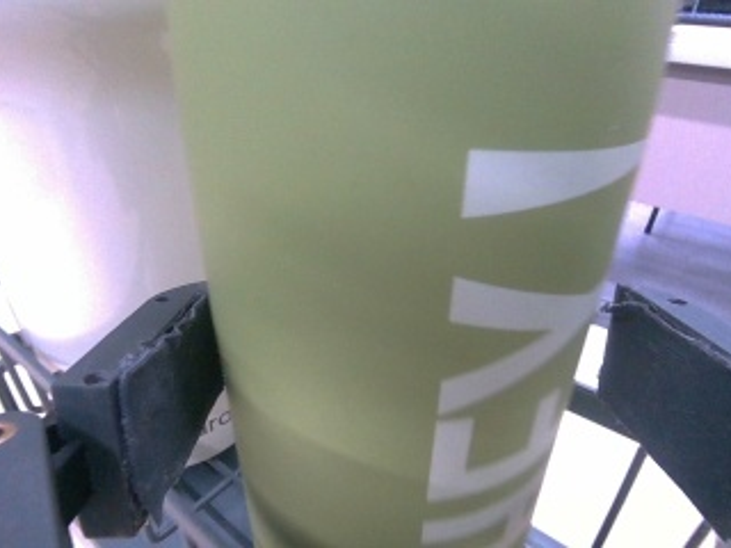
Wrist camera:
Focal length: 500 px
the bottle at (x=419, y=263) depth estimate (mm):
48
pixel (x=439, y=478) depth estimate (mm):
63
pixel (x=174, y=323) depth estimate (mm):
77
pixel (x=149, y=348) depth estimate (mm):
70
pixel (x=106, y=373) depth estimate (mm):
64
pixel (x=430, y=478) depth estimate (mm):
63
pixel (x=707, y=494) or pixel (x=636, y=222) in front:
pixel (x=707, y=494)
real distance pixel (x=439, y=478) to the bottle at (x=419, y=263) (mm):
31
